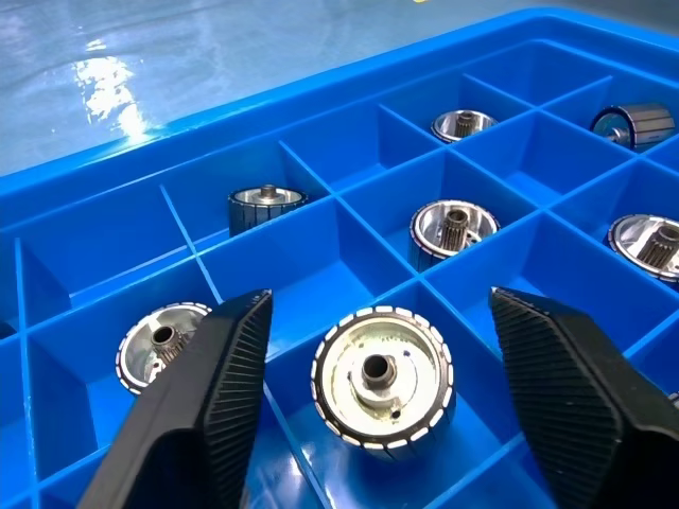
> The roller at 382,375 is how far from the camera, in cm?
11
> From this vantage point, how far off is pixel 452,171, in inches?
7
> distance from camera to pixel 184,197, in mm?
178
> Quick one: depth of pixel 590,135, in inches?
7
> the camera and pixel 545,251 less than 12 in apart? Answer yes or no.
Yes.
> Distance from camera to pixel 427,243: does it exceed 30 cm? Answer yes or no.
No.
